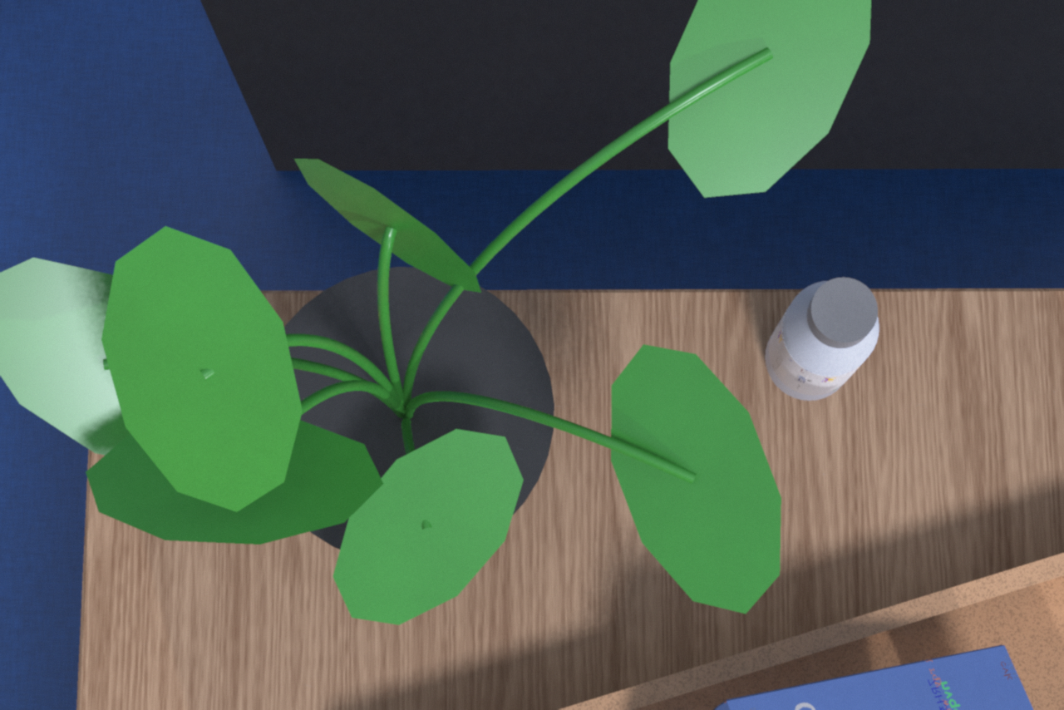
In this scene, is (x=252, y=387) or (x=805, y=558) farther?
(x=805, y=558)

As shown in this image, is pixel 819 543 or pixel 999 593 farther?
pixel 819 543

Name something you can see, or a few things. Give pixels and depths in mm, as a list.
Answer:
- bottle (823, 338): 822 mm

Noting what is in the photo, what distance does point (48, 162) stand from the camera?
1.68 metres

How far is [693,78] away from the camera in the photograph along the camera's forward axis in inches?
22.73

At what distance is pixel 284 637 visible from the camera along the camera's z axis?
896 mm

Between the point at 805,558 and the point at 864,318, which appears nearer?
the point at 864,318

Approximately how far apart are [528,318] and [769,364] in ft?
0.41

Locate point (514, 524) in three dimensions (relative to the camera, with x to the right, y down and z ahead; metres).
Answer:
(-0.008, 0.084, 0.907)

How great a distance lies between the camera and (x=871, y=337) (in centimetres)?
84.0

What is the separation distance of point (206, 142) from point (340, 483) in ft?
3.79

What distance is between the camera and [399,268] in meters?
0.81

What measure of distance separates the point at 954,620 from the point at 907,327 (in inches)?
5.85

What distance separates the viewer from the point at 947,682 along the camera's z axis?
2.534 ft

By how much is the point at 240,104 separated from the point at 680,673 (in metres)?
1.01

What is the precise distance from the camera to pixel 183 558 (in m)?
0.90

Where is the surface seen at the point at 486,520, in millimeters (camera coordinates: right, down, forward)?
(-18, 66, 728)

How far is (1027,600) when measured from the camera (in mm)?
897
